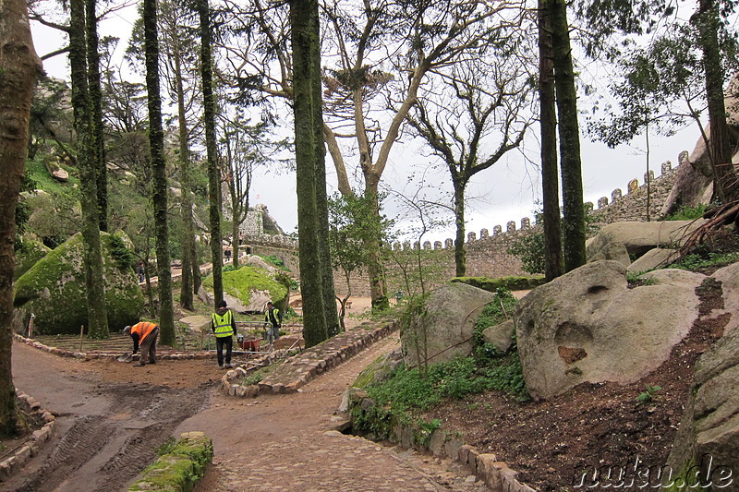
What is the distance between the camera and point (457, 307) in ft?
26.0

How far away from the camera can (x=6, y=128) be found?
23.5 feet

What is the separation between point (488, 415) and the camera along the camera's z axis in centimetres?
573

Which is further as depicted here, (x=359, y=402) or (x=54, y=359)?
(x=54, y=359)

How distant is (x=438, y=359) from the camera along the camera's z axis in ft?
25.3

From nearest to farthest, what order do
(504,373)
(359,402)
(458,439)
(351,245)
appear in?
1. (458,439)
2. (504,373)
3. (359,402)
4. (351,245)

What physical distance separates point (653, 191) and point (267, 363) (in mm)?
18415

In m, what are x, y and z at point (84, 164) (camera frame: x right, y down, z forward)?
(-7.50, -2.14, 14.48)

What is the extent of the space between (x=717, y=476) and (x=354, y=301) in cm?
2844

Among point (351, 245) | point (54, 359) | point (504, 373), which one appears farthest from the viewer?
point (351, 245)

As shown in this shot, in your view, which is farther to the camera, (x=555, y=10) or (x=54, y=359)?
(x=54, y=359)

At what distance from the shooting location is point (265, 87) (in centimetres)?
1914

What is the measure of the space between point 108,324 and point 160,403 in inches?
326

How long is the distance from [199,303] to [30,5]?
41.9 feet

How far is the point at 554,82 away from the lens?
9344 millimetres

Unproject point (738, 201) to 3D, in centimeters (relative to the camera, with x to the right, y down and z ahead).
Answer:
(580, -70, 865)

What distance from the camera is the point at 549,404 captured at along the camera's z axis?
5.30m

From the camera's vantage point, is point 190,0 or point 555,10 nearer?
point 555,10

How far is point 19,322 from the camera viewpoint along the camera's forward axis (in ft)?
52.3

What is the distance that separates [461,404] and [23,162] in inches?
256

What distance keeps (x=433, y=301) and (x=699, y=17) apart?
793cm

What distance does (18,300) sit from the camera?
631 inches

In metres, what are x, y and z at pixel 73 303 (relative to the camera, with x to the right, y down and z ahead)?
(-8.84, 1.71, 16.44)
